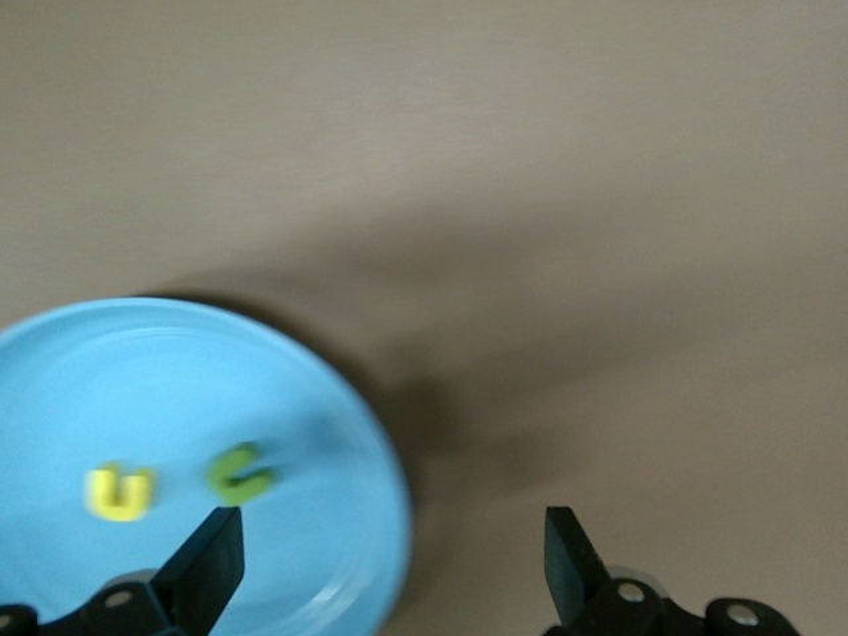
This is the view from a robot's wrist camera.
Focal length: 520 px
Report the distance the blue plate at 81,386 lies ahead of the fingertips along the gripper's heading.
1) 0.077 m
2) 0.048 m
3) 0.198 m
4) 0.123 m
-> 2)
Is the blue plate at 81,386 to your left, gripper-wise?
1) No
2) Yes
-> 2)
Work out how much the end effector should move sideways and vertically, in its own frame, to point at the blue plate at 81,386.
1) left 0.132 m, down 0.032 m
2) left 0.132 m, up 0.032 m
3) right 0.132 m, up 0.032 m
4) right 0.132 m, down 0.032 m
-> 2)
